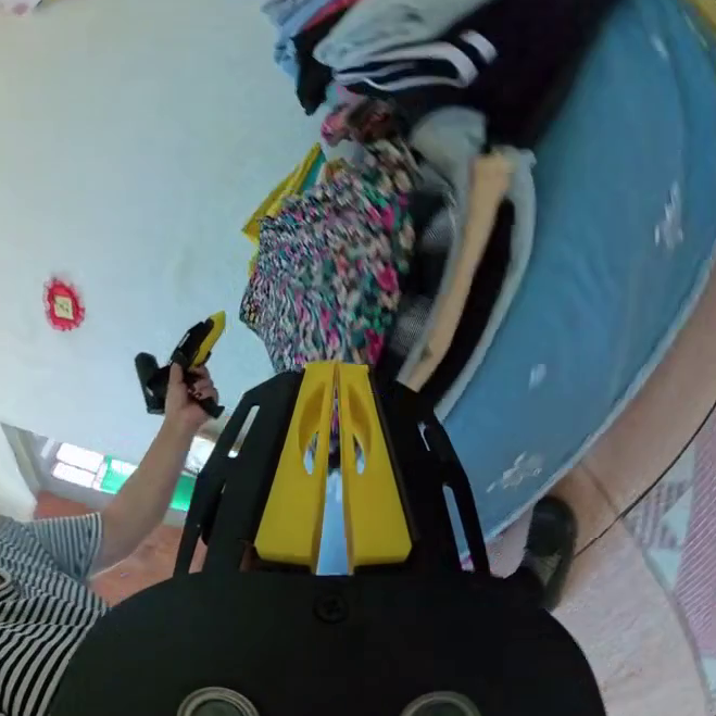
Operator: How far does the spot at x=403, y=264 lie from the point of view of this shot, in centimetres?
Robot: Roughly 25.4 centimetres.
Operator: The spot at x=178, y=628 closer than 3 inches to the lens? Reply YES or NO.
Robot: YES.
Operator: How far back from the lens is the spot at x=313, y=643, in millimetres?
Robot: Roughly 37 millimetres.
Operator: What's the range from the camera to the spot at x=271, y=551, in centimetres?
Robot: Roughly 5.6 centimetres.
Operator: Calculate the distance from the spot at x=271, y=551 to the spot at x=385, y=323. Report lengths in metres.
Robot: Roughly 0.223 metres.
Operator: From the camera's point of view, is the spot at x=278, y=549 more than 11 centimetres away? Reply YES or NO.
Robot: NO.
